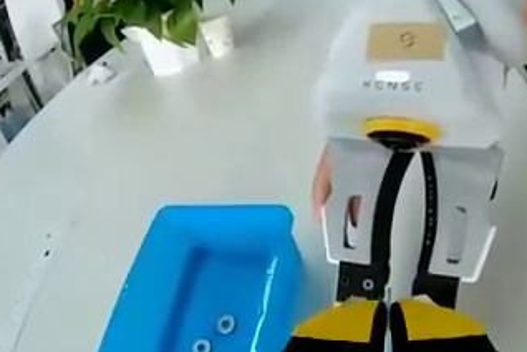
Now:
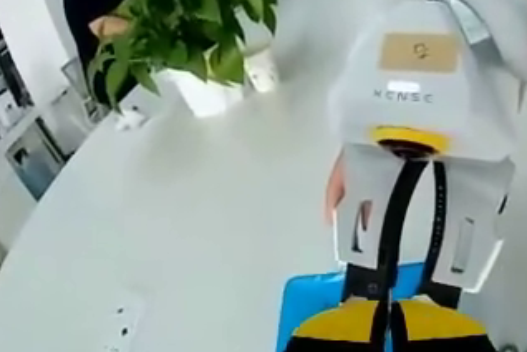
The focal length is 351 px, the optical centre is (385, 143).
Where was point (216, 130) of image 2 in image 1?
[173, 89]
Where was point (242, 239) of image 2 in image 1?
[156, 181]
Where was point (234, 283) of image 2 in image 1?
[139, 217]
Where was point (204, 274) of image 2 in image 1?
[119, 209]
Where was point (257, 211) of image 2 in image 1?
[176, 158]
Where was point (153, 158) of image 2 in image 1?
[110, 110]
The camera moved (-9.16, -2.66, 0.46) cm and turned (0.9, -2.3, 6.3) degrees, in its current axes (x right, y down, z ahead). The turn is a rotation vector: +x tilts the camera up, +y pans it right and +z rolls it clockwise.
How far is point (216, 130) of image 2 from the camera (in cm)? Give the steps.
Same point in image 1: (173, 89)
Lens distortion: too large to triangulate
Depth by eye ≈ 56.6 cm
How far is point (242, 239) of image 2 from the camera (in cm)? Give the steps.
Same point in image 1: (156, 181)
Lens distortion: too large to triangulate
Depth by eye ≈ 35.3 cm
